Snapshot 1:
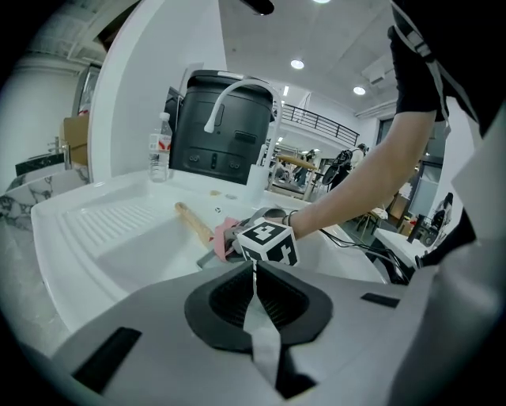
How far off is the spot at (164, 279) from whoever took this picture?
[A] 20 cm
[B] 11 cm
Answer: [A]
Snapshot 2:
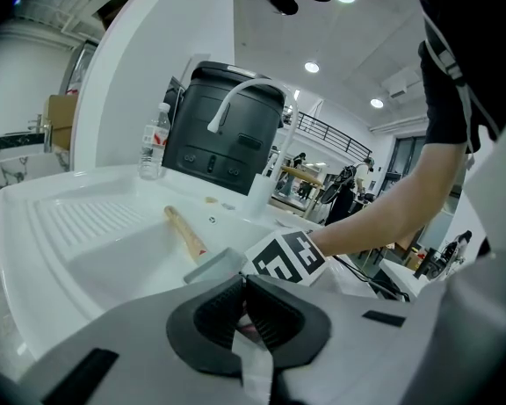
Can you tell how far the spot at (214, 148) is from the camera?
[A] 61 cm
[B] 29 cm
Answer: [A]
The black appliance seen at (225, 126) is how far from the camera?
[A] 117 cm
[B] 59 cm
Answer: [B]
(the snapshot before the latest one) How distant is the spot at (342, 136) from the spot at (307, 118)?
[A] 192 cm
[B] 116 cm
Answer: [A]
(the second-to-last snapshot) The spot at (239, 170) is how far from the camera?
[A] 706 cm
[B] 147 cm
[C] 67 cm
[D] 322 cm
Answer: [C]
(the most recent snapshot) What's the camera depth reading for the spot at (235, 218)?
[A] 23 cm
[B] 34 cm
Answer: [B]
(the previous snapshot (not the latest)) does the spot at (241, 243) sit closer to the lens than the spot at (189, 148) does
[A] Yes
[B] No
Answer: [A]
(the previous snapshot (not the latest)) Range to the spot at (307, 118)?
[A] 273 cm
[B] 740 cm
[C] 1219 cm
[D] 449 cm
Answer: [D]
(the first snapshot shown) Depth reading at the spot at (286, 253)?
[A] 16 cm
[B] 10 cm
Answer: [A]
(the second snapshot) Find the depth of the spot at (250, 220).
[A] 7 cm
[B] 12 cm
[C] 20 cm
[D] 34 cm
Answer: [D]
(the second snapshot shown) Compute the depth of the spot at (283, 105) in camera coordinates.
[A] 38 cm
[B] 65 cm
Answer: [B]
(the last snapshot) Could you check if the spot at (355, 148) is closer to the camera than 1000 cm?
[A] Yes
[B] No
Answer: [A]
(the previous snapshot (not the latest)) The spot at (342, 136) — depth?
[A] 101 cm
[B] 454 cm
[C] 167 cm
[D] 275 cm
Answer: [B]
